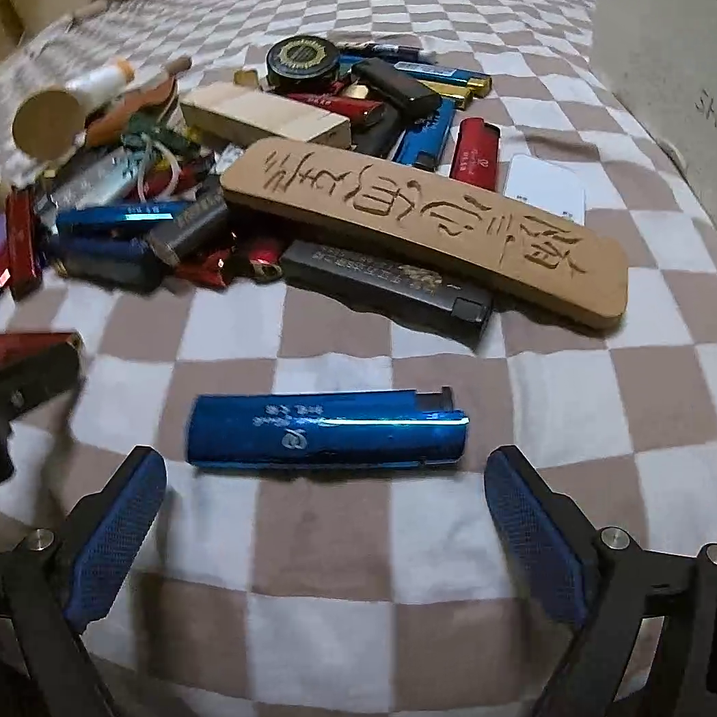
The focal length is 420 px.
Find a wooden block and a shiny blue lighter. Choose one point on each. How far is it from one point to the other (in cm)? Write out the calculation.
Wooden block: at (499, 242), depth ≈ 13.7 cm
Shiny blue lighter: at (316, 430), depth ≈ 11.1 cm
Offset across the image ≈ 8.6 cm
Depth offset = 13.7 − 11.1 = 2.6 cm
Distance = √(offset across the image² + depth offset²) = √(8.6² + 2.6²) = 9.0 cm
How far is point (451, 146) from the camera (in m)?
0.202
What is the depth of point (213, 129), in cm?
22.7
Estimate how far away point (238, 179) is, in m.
0.165
